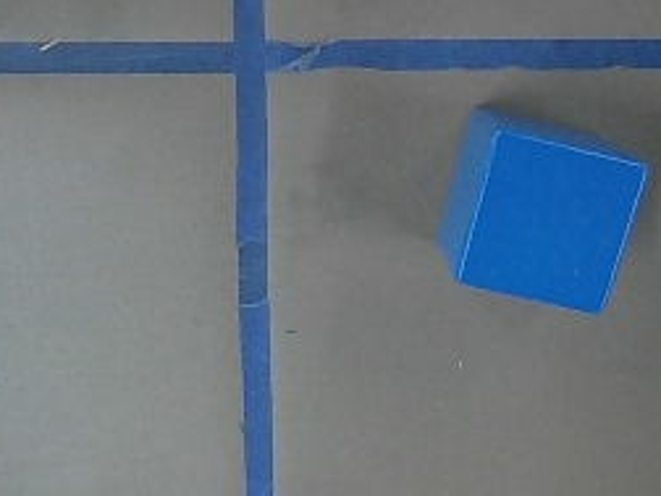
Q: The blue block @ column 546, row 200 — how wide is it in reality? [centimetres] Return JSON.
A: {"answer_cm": 5.7}
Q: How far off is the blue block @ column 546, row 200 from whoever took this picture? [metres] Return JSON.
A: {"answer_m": 0.365}
